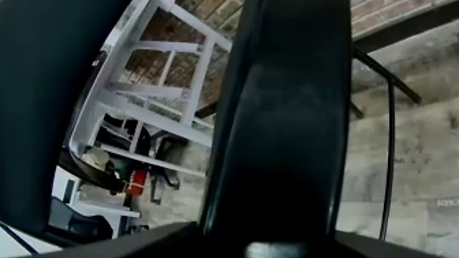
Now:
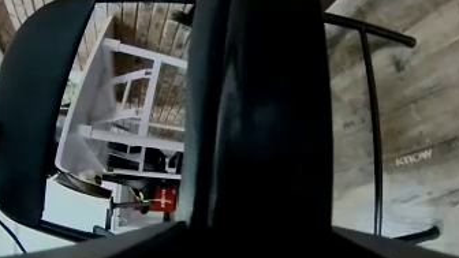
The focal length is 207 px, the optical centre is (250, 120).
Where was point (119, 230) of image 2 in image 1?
[80, 206]
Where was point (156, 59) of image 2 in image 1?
[209, 36]
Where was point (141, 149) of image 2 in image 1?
[136, 125]
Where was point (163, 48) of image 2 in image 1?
[210, 24]
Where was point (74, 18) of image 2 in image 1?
moved
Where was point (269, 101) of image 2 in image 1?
moved
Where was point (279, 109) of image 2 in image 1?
moved
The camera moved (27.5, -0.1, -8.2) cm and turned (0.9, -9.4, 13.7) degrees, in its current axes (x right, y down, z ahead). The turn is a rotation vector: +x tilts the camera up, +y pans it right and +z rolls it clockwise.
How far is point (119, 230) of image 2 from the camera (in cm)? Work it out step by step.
In image 1: (80, 206)
Lens distortion: too large to triangulate
Depth ≈ 181.9 cm
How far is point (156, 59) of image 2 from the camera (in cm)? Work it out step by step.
In image 1: (209, 36)
Lens distortion: too large to triangulate
Depth ≈ 74.3 cm
